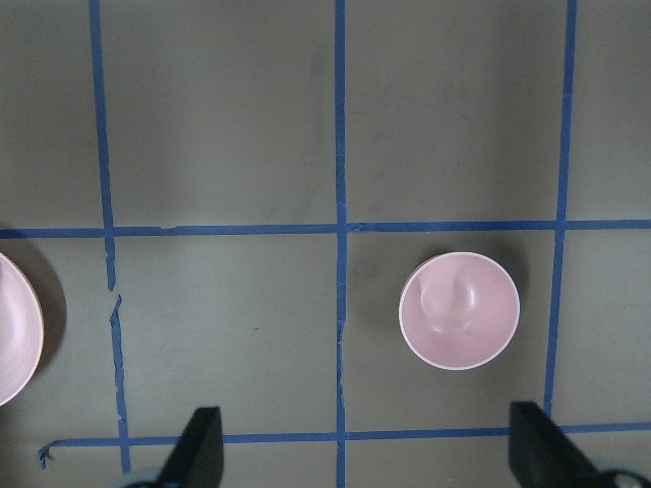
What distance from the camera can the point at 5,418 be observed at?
20.47 inches

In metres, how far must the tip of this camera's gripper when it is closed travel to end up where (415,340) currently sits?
0.338

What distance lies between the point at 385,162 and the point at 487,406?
0.987 ft

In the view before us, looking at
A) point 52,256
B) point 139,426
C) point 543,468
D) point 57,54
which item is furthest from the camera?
point 139,426

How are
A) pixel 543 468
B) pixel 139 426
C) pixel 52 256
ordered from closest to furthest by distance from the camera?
pixel 543 468 → pixel 52 256 → pixel 139 426

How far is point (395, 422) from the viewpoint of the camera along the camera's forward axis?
53.7 centimetres

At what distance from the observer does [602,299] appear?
523 millimetres

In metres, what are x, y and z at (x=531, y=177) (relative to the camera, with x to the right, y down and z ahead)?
(0.216, -0.072, 0.499)

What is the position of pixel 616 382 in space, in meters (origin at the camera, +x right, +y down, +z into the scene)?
(0.332, 0.157, 0.539)

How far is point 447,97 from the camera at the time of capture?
0.483 metres

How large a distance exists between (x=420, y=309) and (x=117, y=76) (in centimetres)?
39.2

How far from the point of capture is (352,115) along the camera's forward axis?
0.482 m

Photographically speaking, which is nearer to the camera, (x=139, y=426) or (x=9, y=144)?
(x=9, y=144)

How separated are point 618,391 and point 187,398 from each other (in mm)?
490

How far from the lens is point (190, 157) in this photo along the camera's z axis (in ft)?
1.586

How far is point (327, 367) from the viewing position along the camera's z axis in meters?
0.524

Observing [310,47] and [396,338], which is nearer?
[310,47]

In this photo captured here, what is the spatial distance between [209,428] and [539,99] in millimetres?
480

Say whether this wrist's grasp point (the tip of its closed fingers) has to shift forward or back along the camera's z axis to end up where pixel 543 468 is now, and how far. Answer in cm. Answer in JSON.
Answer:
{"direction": "back", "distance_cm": 3.8}

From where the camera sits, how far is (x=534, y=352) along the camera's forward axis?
1.740 feet

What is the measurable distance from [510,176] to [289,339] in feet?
0.962

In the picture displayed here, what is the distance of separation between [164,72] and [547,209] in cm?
42.2

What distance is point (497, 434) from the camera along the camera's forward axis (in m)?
0.544

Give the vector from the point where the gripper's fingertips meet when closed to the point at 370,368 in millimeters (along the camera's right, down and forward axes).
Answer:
(37, 79, 366)

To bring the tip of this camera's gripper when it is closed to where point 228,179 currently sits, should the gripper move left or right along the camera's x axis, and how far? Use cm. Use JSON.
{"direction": "left", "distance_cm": 11.4}

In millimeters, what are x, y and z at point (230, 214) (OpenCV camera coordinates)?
(-101, -33, 494)

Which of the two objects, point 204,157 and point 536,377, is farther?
point 536,377
